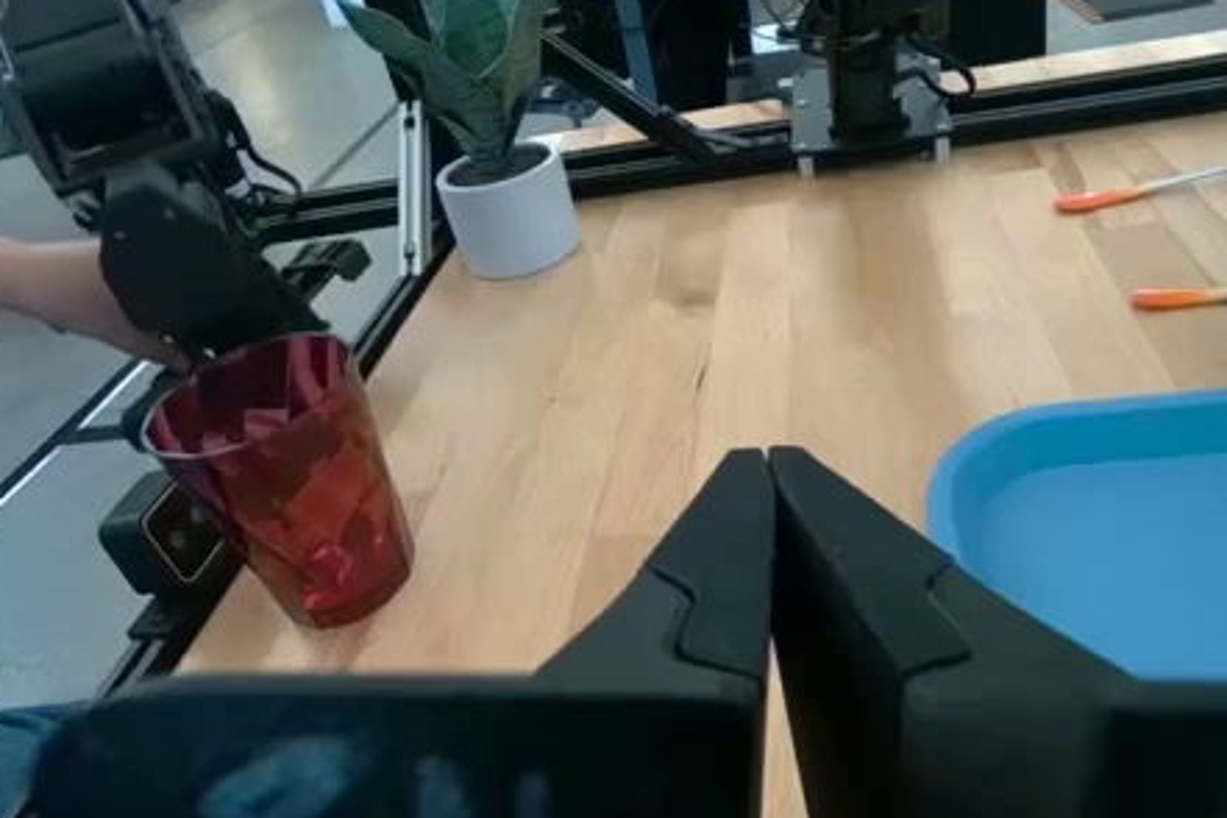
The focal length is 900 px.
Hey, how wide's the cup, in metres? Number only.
0.077
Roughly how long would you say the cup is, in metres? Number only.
0.129
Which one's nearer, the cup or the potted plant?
cup
